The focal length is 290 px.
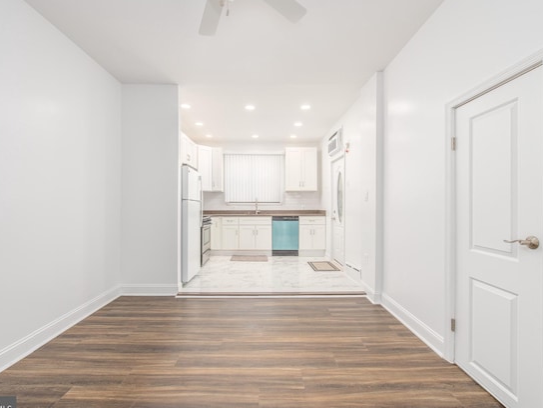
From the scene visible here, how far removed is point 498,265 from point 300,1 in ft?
7.27

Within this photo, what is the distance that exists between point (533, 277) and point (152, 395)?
2.16 m

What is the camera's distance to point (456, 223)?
205 cm

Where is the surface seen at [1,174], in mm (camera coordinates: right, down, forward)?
(-1841, -199, 1915)

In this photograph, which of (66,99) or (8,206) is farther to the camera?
(66,99)

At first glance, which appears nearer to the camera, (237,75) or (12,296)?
(12,296)

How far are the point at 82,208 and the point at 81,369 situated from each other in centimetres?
153

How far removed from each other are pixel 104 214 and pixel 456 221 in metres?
3.41

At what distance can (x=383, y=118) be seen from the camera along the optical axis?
327 centimetres

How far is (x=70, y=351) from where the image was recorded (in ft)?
7.13

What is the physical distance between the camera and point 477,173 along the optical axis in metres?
1.84

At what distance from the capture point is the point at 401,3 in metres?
2.19

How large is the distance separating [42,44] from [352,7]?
2.50 meters

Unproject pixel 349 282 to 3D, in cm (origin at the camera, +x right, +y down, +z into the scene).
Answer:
(115, 115, 421)

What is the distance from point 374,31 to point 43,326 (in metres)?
3.73

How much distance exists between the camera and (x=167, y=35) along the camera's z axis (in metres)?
2.54

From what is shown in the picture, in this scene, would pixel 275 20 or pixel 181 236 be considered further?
pixel 181 236

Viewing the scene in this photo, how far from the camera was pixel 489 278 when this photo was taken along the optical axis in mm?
1751

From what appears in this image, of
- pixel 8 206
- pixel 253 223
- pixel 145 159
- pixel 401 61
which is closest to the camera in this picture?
pixel 8 206

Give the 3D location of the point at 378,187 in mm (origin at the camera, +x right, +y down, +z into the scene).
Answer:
(1215, -185, 3272)

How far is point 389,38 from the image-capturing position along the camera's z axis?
2.64 meters

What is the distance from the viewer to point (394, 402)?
1644mm

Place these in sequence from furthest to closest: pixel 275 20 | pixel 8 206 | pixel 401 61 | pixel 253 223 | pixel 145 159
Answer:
pixel 253 223, pixel 145 159, pixel 401 61, pixel 275 20, pixel 8 206
